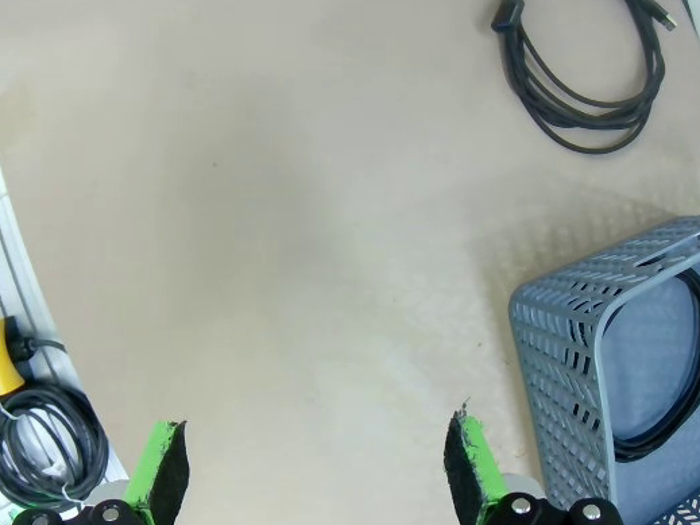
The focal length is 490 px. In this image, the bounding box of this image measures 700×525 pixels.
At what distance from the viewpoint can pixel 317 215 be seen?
31.5 cm

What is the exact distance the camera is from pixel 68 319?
0.985 feet

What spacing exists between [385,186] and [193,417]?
0.205 metres

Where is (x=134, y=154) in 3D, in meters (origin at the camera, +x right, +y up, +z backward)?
(-0.142, 0.074, -0.298)

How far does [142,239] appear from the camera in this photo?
30.2 cm

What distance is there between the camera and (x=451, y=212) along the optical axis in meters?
0.325

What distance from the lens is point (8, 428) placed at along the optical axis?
0.415 metres

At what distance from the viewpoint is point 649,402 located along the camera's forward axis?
1.159ft

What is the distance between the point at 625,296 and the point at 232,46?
0.918 ft

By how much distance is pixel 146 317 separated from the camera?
30.6 centimetres

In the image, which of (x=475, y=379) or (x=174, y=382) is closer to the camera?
(x=174, y=382)

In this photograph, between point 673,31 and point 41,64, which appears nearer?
point 41,64

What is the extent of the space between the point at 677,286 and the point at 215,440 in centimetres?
39.0

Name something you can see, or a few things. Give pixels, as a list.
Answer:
- cable (584, 61)

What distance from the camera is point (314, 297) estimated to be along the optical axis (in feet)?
1.044

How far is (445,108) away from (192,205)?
0.182m

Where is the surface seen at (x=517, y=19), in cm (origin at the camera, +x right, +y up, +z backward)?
(11.5, 16.6, -29.1)

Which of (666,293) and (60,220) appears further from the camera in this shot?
(666,293)
